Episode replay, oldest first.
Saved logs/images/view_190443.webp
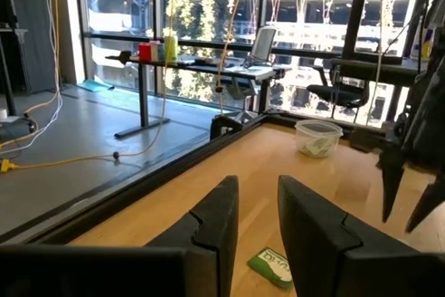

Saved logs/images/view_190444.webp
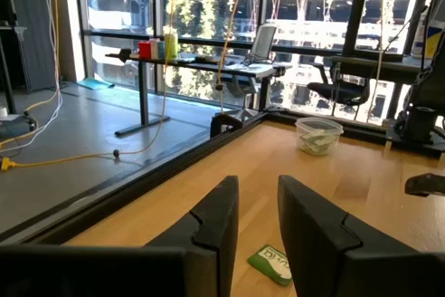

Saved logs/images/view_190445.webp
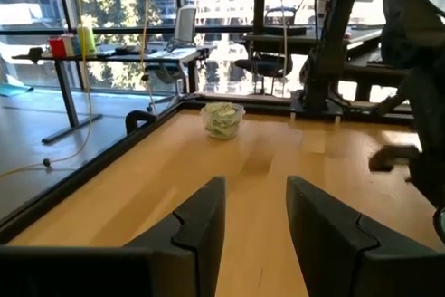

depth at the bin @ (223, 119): 63 cm
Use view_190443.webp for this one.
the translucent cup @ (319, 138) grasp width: 9 cm
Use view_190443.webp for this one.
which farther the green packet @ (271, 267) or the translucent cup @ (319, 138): The translucent cup
